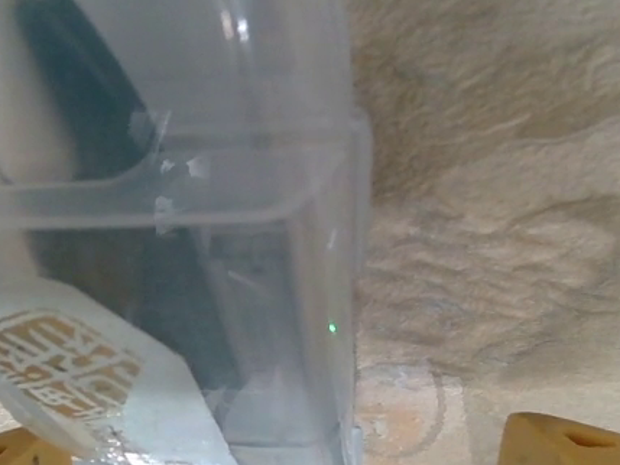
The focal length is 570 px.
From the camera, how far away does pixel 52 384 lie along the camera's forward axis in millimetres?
68

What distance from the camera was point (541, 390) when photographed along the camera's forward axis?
96 mm

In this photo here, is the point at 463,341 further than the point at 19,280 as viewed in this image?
Yes

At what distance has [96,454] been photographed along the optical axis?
0.08 metres

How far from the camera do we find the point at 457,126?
2.09 inches

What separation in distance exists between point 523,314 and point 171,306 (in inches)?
1.85

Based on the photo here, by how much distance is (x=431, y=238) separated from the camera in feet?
0.22

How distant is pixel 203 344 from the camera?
0.215ft

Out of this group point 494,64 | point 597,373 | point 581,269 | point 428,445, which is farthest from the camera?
point 428,445

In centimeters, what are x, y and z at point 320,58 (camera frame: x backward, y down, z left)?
(-5.2, -1.6, -0.1)

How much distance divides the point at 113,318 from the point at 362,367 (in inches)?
1.74

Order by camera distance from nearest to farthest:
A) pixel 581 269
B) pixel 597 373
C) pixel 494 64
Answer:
1. pixel 494 64
2. pixel 581 269
3. pixel 597 373

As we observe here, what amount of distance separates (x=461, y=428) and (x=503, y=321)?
0.04 m

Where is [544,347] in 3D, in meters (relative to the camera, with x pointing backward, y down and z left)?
(-0.084, 0.017, -0.034)

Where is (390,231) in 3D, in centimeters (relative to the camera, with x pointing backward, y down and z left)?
(-6.5, 0.0, -0.9)

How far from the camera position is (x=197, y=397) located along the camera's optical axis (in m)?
0.07

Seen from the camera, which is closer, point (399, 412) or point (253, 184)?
point (253, 184)

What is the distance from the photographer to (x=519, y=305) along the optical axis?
76mm

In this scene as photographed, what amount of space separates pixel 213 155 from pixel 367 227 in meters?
0.02

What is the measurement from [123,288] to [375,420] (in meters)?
0.07

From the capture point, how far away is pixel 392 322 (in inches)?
3.18

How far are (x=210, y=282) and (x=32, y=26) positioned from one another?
3.0 centimetres

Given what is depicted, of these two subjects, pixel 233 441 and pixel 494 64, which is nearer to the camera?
pixel 494 64
